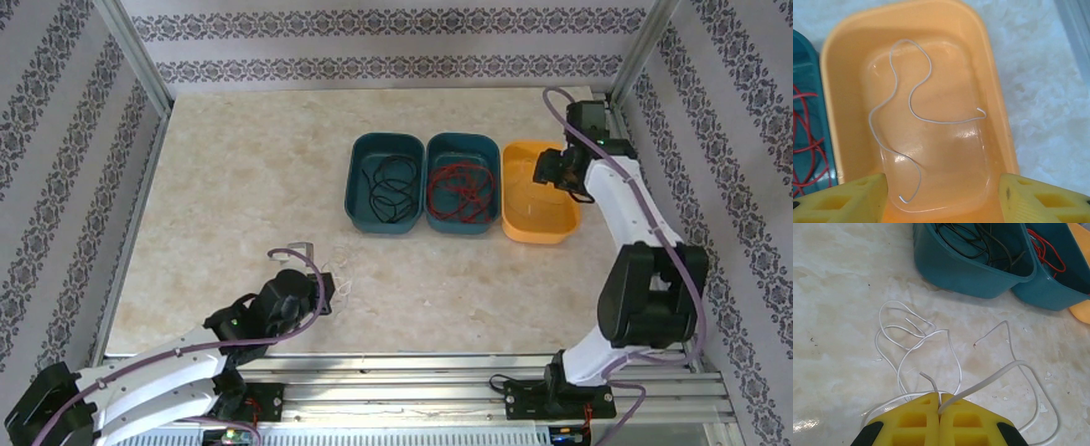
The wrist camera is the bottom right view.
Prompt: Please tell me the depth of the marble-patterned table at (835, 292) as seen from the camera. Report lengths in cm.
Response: ~17.8 centimeters

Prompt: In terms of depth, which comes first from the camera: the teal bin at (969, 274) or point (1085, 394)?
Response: the teal bin at (969, 274)

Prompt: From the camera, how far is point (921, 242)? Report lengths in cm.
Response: ~19.7 centimeters

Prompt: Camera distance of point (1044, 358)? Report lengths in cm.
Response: ~28.1 centimeters

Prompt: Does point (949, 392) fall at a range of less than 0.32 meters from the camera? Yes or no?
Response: yes

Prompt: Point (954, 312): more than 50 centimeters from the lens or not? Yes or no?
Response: no

